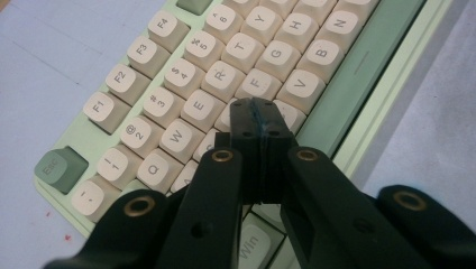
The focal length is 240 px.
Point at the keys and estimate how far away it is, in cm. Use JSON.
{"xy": [255, 84], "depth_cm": 11.9}
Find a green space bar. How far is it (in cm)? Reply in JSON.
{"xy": [359, 70], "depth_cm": 11.1}
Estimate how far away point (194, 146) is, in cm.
11.9
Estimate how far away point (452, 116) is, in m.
0.121
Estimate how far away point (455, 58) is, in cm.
12.9
